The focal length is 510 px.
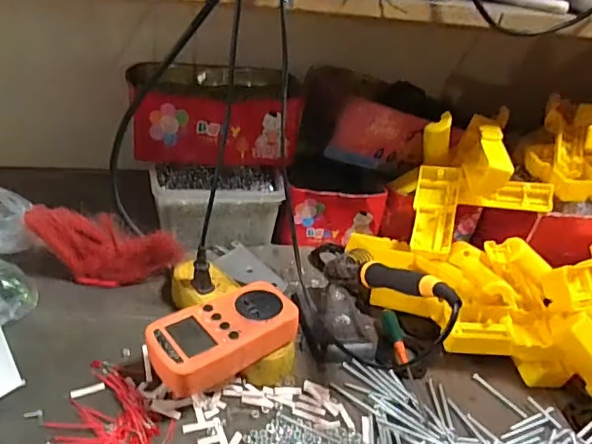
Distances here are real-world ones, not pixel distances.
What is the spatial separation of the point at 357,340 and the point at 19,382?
0.317 metres

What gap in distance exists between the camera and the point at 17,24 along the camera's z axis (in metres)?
0.665

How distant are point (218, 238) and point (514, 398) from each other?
365 millimetres

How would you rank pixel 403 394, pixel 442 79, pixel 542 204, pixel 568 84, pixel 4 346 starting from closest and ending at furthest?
pixel 4 346
pixel 403 394
pixel 542 204
pixel 442 79
pixel 568 84

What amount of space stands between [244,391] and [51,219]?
0.269 meters

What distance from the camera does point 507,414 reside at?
0.483m

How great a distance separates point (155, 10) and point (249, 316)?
1.529 ft

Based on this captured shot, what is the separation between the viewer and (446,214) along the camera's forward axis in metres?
0.636

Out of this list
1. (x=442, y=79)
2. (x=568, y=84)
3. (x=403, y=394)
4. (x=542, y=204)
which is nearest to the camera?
(x=403, y=394)

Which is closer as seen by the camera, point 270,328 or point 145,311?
point 270,328

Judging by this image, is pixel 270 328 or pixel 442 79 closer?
pixel 270 328

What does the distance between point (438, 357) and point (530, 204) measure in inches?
8.23

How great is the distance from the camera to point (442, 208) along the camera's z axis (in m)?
0.641

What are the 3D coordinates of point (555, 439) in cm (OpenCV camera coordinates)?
(22.3, 18.9, 45.6)

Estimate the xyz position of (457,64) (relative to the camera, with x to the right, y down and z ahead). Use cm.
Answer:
(23.7, -23.2, 81.4)

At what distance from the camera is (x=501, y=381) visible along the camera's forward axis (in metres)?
0.517

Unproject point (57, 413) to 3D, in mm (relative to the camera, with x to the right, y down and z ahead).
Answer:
(-195, 156, 391)

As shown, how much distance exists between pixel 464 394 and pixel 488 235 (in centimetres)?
25.9

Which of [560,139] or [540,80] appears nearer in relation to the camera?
[560,139]

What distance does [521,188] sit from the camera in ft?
2.047

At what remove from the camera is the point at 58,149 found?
73.7 cm

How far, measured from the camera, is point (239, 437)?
1.325 ft

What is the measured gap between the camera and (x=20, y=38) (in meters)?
0.673
